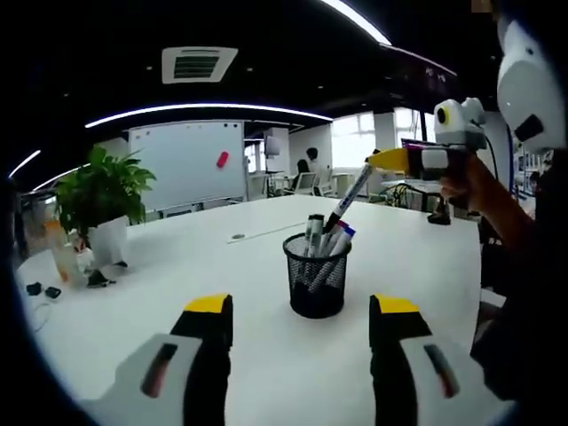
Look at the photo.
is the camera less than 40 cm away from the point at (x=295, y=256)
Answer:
yes
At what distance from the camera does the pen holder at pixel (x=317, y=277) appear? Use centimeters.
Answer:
approximately 21.9 cm
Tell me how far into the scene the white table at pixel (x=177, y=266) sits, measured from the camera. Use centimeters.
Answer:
approximately 38.6 cm
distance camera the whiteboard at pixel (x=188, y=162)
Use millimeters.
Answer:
approximately 1165 mm
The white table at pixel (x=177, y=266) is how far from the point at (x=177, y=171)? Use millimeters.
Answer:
approximately 1025 mm
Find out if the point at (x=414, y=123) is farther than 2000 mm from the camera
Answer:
yes
